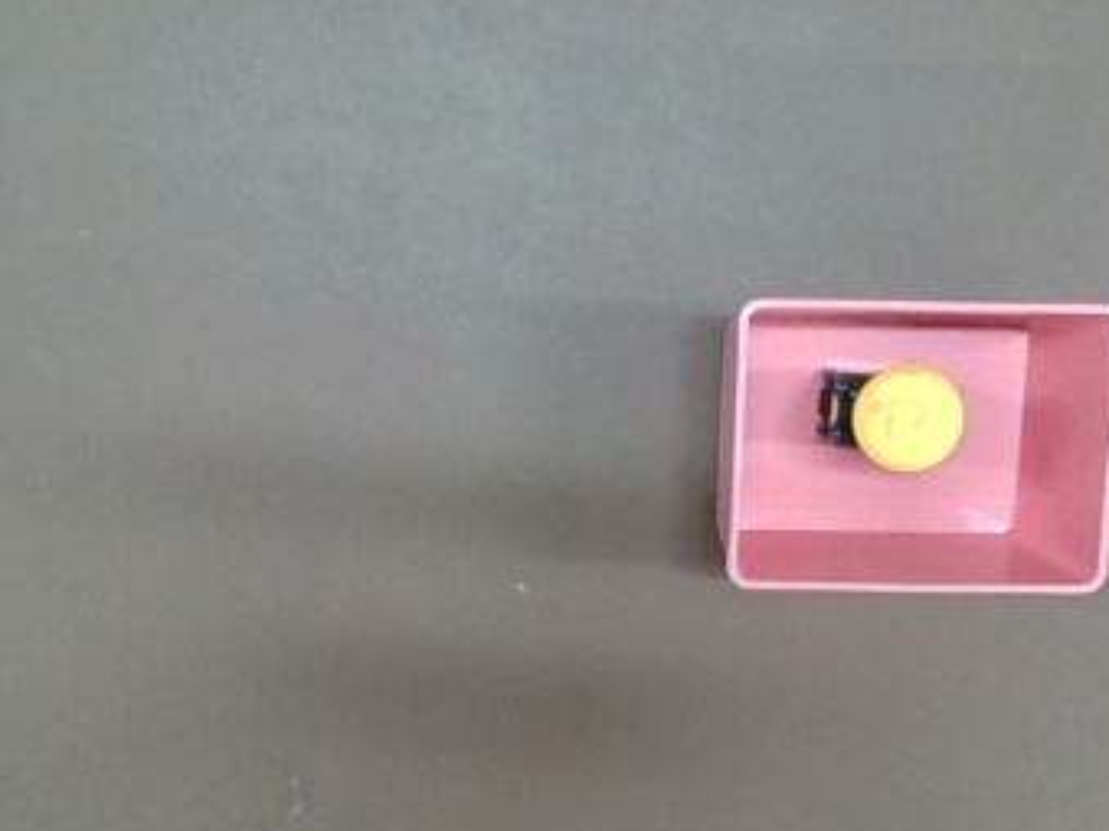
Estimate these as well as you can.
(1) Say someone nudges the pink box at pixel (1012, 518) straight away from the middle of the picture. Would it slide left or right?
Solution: Right
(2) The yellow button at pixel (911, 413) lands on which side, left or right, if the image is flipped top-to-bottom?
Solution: Right
